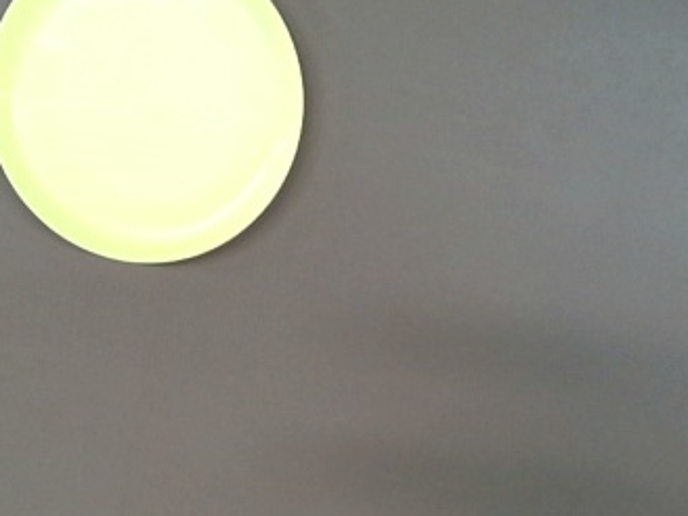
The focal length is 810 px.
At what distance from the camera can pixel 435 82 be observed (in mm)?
506

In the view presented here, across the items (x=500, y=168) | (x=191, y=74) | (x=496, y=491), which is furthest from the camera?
(x=496, y=491)

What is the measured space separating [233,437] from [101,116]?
221mm

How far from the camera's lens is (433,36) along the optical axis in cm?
50.2

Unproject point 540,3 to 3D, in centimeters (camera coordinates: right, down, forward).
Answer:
(11.0, -14.5, 50.5)

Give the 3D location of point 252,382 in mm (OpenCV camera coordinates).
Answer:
(-60, 82, 524)

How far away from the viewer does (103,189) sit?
49.1cm

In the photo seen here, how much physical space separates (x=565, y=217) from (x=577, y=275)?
0.038 metres

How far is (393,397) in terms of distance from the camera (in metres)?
0.535

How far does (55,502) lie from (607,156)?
0.420 m

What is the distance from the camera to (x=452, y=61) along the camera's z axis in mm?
505

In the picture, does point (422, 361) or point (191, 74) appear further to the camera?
point (422, 361)

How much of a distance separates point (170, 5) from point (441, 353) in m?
0.269

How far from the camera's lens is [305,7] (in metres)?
0.491

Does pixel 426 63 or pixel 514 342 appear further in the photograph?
pixel 514 342

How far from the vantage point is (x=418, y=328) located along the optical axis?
529 millimetres

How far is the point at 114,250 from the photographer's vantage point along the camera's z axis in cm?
49.1

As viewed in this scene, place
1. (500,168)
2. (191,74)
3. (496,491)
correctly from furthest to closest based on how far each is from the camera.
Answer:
(496,491)
(500,168)
(191,74)

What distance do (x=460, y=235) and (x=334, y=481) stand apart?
18.2 centimetres

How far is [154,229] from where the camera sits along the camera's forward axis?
0.496 metres

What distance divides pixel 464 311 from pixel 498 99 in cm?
13.0

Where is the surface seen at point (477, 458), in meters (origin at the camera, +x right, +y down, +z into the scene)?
(0.088, 0.135, 0.547)

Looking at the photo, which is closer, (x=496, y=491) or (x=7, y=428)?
(x=7, y=428)
